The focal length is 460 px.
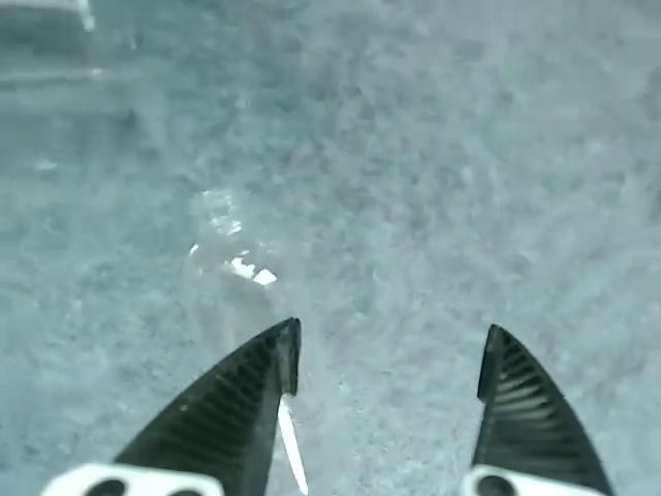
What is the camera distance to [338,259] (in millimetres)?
185

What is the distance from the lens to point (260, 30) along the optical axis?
0.534 ft

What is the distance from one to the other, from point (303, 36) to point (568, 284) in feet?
0.486

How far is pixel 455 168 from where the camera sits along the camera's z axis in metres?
0.183

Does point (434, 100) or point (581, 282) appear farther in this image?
point (581, 282)

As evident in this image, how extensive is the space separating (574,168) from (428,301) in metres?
0.080

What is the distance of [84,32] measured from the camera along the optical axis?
15.6 centimetres

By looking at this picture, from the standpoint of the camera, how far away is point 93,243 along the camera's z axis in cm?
17.1

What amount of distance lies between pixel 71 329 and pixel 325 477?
0.124 metres

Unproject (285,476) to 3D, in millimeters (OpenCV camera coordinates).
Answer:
(-25, 101, 206)

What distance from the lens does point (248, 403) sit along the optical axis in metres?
0.096

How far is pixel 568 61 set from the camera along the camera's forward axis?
0.593 ft

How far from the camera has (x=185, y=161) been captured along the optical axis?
16.9 centimetres

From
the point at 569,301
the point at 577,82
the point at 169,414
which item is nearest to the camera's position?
the point at 169,414

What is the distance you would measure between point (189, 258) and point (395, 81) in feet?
0.335

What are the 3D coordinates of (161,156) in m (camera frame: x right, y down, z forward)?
(-0.064, -0.033, 0.167)

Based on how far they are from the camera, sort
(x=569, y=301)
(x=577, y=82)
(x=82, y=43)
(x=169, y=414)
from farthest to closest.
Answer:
(x=569, y=301), (x=577, y=82), (x=82, y=43), (x=169, y=414)

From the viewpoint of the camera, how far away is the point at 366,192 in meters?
0.180

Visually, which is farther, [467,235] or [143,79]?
[467,235]

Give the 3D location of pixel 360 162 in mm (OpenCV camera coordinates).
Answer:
(7, -33, 177)

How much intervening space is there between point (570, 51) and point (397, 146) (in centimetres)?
7.6

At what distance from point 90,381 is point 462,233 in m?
0.159
